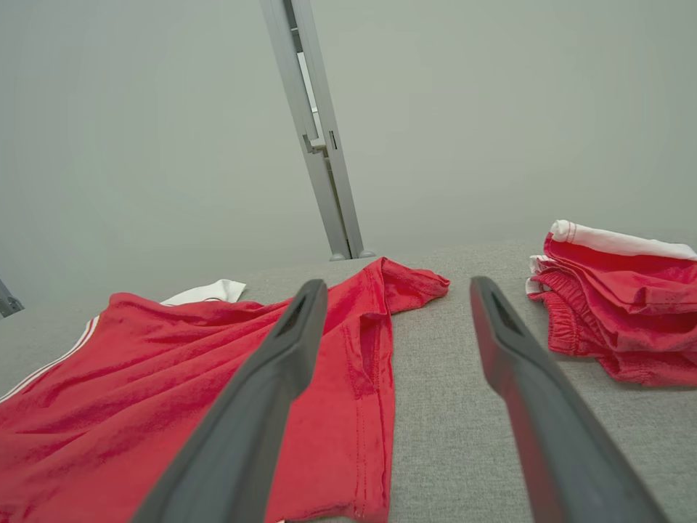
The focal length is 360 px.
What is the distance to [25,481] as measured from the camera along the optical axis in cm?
26.1

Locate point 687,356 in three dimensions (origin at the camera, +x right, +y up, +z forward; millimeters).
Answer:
(224, -63, 210)

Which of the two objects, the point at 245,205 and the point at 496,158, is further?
the point at 245,205

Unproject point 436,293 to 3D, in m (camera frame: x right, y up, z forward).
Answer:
(0.090, -0.033, 0.358)

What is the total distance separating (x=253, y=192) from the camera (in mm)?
802

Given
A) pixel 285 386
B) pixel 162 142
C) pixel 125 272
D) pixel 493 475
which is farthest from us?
pixel 125 272

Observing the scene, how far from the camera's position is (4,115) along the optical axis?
82.0 centimetres

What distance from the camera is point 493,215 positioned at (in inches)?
28.63

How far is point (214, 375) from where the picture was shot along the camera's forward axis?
0.992ft

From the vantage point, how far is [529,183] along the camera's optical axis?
683 mm

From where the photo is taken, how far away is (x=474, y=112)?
64.2 cm

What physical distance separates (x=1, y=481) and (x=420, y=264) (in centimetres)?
41.9

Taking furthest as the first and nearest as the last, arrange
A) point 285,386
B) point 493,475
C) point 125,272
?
point 125,272 → point 493,475 → point 285,386

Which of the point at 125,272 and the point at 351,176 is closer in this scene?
the point at 351,176

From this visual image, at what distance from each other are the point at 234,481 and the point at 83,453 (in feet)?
0.965

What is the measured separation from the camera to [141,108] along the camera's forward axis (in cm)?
75.7

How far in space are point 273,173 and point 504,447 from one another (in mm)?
685

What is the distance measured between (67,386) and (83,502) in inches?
5.65

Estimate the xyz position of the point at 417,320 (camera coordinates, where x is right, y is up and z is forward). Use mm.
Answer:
(66, -57, 338)

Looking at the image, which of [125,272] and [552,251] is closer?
[552,251]

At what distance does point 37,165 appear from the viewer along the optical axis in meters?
0.869

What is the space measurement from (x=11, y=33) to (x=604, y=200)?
123.6 centimetres

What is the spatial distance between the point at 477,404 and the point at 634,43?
68.0 cm
